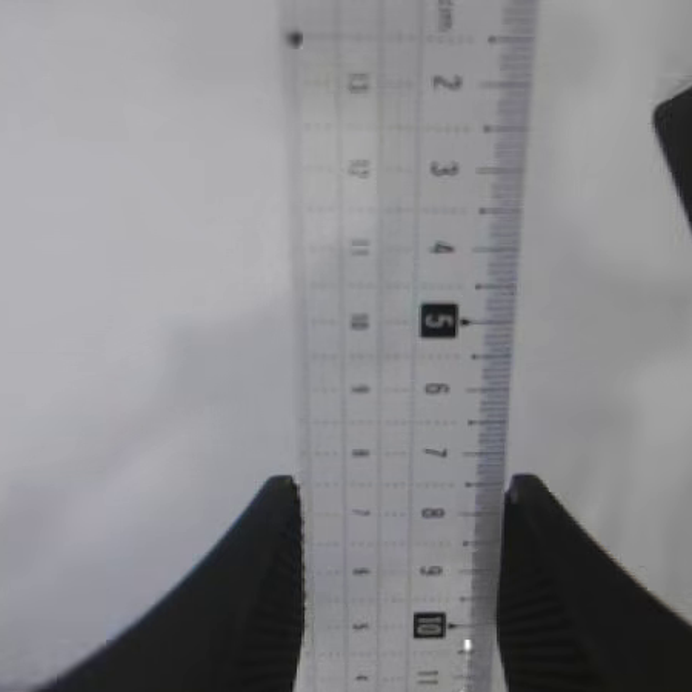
1. So if I just push forward from here, do I pass within 4 cm of the ruler? (yes/no)
no
